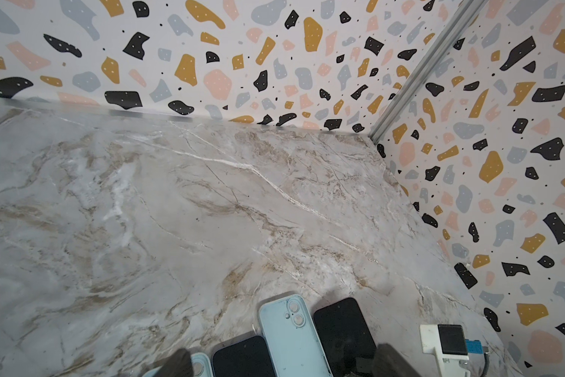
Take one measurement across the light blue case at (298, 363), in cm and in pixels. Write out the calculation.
Real size ≈ 7.6 cm
Edge pixels: (274, 371), (325, 355)
Size in pixels = √((325 - 274)² + (371 - 355)²) = 53 px
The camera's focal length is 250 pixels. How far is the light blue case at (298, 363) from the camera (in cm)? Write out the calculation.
Distance from the camera = focal length × real size / size in pixels = 250 × 7.6 / 53 = 35.8 cm
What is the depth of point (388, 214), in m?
0.584
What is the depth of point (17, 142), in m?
0.358
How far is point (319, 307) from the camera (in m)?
0.396
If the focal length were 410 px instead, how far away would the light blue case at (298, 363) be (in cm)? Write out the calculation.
Distance from the camera = focal length × real size / size in pixels = 410 × 7.6 / 53 = 58.8 cm
